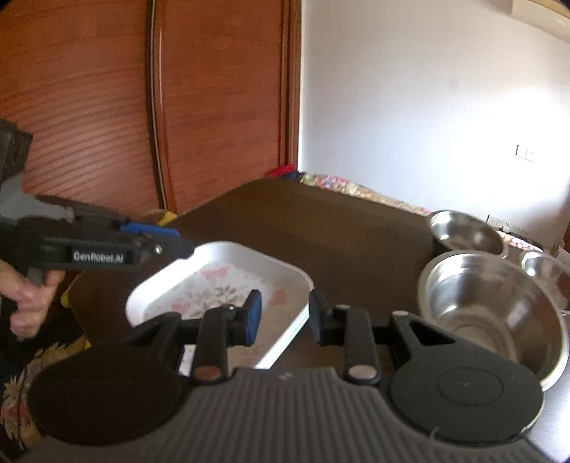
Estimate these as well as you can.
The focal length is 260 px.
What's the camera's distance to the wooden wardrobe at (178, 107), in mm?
719
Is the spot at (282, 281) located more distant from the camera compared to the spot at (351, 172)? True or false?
False.
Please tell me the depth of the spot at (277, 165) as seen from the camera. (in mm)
1276
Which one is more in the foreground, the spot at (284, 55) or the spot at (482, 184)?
spot at (284, 55)
